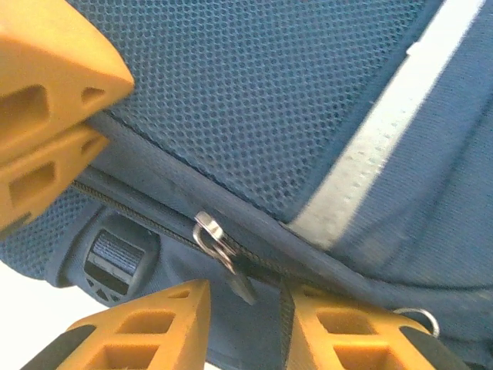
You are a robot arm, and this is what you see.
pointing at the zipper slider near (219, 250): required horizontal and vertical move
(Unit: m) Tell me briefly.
Shift 0.009 meters to the left and 0.019 meters up.

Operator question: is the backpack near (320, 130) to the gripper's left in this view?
no

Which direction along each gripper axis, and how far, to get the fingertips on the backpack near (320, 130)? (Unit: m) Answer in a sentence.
Move 0.018 meters to the right, 0.051 meters up and 0.008 meters forward.

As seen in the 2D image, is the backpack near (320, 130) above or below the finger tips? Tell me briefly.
In the 2D image, the backpack near (320, 130) is above the finger tips.

